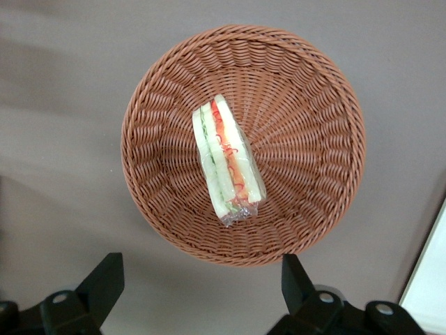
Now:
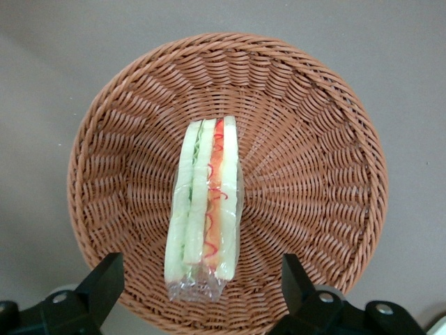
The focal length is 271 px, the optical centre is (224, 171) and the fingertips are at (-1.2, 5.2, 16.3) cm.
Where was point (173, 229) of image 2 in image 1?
[210, 185]
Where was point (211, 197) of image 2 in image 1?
[227, 155]
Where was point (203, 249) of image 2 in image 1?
[234, 188]
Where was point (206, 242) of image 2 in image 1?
[235, 184]
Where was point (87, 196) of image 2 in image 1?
[146, 195]
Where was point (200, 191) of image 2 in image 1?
[218, 154]
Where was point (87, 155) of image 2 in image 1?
[134, 167]
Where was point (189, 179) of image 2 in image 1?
[207, 149]
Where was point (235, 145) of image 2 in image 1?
[230, 114]
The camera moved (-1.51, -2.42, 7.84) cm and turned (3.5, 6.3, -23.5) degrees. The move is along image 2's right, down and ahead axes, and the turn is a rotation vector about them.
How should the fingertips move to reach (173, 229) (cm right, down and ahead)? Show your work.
Same point in image 1: (210, 185)
Lens distortion: small
Corrected for the turn = (210, 185) rotated by (-3.5, -6.3, 23.5) degrees = (173, 189)
Shift in y = 189 − 229 = -40 px
Pixels from centre = 189 − 171 = 18 px
Depth = (focal length × move down − pixels from centre × move ahead) ÷ shift = (271 × (-2.42) − 18 × 7.84) ÷ (-40) = (-655.82 − 141.12) ÷ (-40) = -796.94 ÷ (-40) = 19.9 cm
Right of the camera = (x − centre x) × depth ÷ focal length = (173 − 224) × 19.9 ÷ 271 = -3.7 cm
Down from the camera = (y − centre y) × depth ÷ focal length = (229 − 171) × 19.9 ÷ 271 = 4.3 cm
Offset = (right, down, depth) − fingertips = (-3.7, 4.3, 19.9) − (-1.2, 5.2, 16.3) = (-2.5, -0.9, 3.6) cm
Between the fingers? no
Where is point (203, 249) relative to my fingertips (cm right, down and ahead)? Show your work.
Same point in image 1: (234, 188)
Lens distortion: small
Corrected for the turn = (234, 188) rotated by (-3.5, -6.3, 23.5) degrees = (194, 201)
Shift in y = 201 − 249 = -48 px
Pixels from centre = 201 − 171 = 30 px
Depth = (focal length × move down − pixels from centre × move ahead) ÷ shift = (271 × (-2.42) − 30 × 7.84) ÷ (-48) = (-655.82 − 235.2) ÷ (-48) = -891.02 ÷ (-48) = 18.6 cm
Right of the camera = (x − centre x) × depth ÷ focal length = (203 − 224) × 18.6 ÷ 271 = -1.4 cm
Down from the camera = (y − centre y) × depth ÷ focal length = (249 − 171) × 18.6 ÷ 271 = 5.4 cm
Offset = (right, down, depth) − fingertips = (-1.4, 5.4, 18.6) − (-1.2, 5.2, 16.3) = (-0.2, 0.2, 2.3) cm
Between the fingers? no
